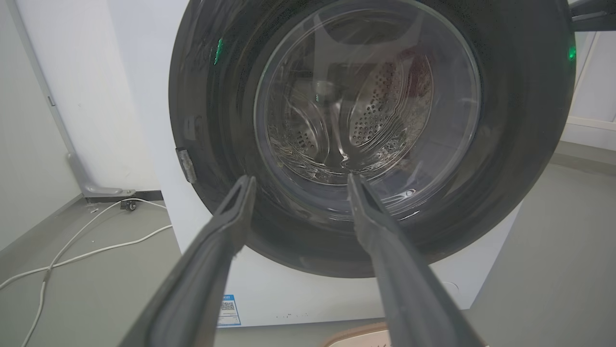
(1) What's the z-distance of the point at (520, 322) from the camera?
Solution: 533 mm
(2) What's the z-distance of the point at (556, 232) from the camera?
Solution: 784 mm
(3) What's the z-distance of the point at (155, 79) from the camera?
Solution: 284 mm
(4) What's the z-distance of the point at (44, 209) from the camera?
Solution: 806 mm
